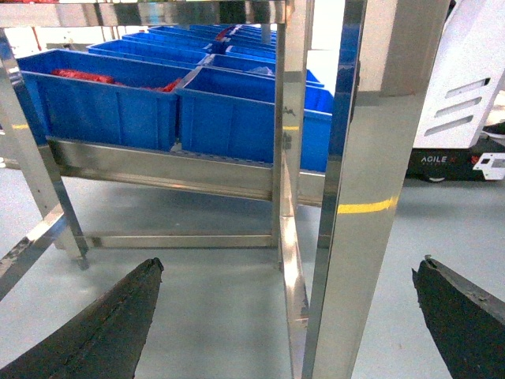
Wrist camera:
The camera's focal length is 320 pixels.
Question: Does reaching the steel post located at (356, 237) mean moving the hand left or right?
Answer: Looks like right.

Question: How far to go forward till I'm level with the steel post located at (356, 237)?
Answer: 0.092 m along the approach axis.

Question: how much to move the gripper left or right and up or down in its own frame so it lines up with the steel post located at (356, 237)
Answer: Shift 0.056 m to the right and 0.058 m down.

